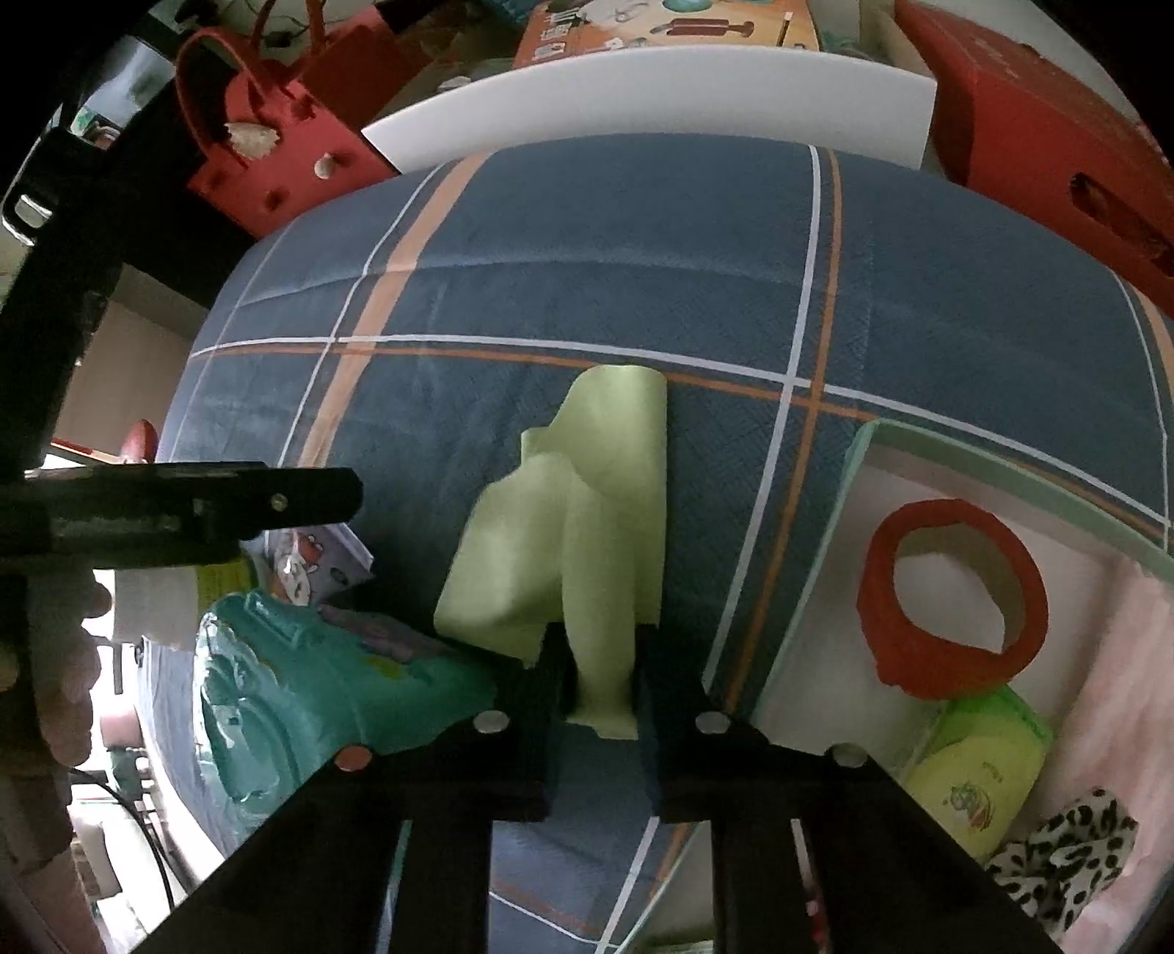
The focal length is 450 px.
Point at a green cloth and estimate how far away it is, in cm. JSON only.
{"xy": [564, 541], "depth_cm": 11.5}
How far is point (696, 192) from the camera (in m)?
0.158
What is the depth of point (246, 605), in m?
0.092
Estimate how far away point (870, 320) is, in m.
0.127
